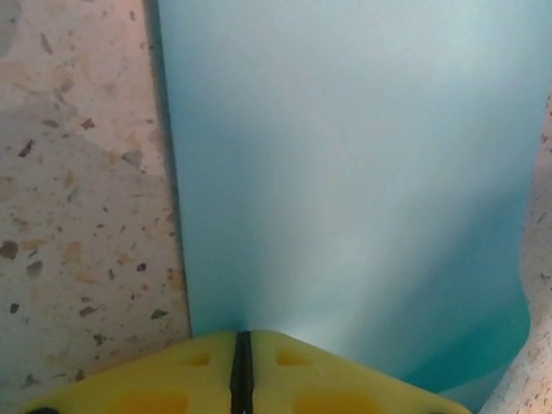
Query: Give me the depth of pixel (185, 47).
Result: 7 cm
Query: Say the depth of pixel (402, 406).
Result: 7 cm
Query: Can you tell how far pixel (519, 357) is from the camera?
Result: 17 cm
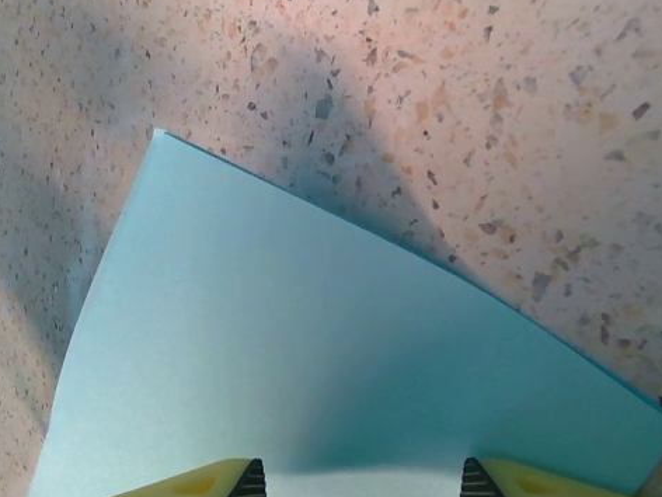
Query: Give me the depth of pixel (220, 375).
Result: 12 cm
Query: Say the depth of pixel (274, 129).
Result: 12 cm
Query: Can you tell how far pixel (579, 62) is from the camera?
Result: 8 cm
